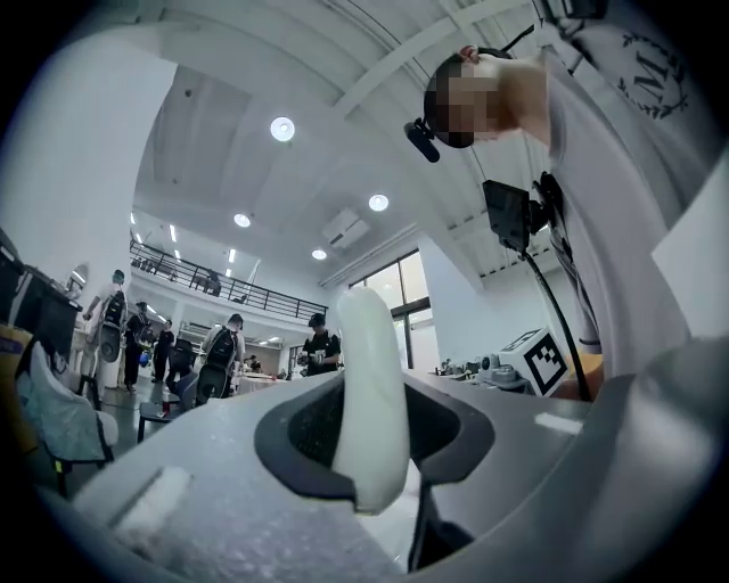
**How distant is the surface at (x=512, y=312) from the surface at (x=445, y=323) (m)? A rough figure will do.**
1.4 meters

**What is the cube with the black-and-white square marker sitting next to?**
A curved black cable or arm

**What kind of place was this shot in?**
It's a large, bright indoor workspace with a high ceiling and a railed upper level.

**Taking the surface at (x=517, y=304) as the closer one, how much farther is the surface at (x=280, y=325) (m)? A rough figure will do.**
2.5 meters

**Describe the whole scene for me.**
A fisheye view shows a pale, rounded finger-like piece rising from a dark opening in a grey surface. A person wearing head-mounted gear leans in at the upper right, with a black device on their front and a marker cube nearby. Behind, several people, some with backpack-like gear, stand around a big white room with round ceiling lights and a railed balcony.

